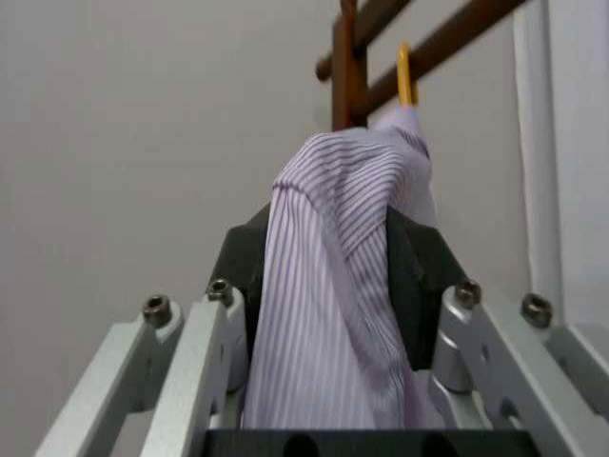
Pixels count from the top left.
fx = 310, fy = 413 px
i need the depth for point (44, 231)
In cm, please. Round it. Roughly 35 cm.
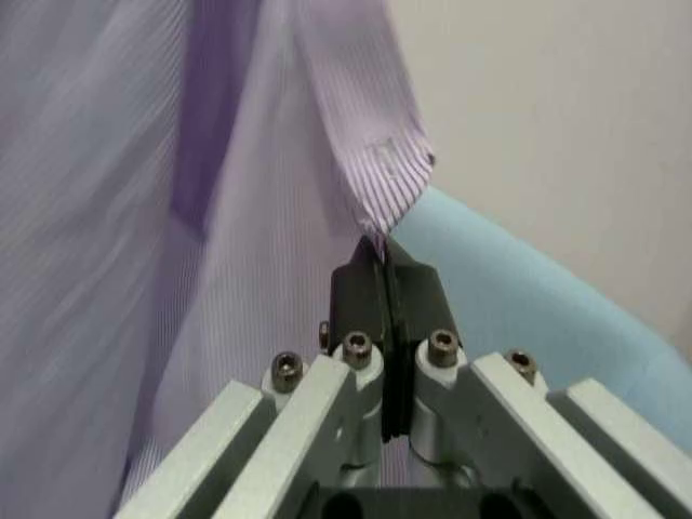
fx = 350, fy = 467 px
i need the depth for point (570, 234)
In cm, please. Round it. Roughly 51 cm.
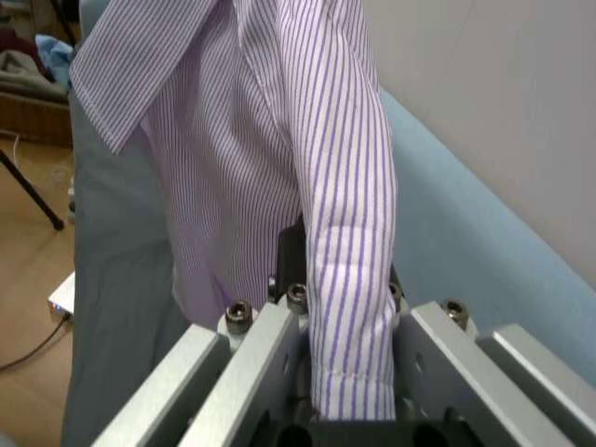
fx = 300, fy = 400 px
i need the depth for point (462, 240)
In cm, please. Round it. Roughly 55 cm.
